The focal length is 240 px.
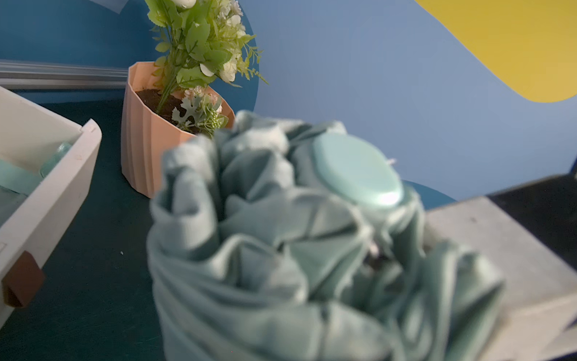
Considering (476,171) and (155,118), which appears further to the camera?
(476,171)

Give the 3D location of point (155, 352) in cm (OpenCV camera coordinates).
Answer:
(-17.8, 21.5, 30.1)

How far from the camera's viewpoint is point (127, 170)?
1.351 ft

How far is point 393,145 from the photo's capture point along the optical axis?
54.2 cm

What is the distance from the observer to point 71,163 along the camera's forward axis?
17.5 cm

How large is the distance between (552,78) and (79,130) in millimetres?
632

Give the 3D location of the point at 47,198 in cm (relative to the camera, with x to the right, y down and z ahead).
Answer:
(-16.5, 1.1, 15.0)

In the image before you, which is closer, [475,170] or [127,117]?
[127,117]

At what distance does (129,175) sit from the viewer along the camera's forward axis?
413mm

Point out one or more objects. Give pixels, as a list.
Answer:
- umbrella [296,260]
- smooth oval cap [356,170]

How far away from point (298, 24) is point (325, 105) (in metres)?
0.17

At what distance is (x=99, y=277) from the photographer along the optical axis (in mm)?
310

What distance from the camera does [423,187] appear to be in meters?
0.54

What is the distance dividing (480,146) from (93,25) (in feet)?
2.53

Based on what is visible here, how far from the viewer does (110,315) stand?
293 millimetres

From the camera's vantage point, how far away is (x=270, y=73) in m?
0.61

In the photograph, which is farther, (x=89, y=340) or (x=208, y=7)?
(x=208, y=7)

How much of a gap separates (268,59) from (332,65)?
160 millimetres
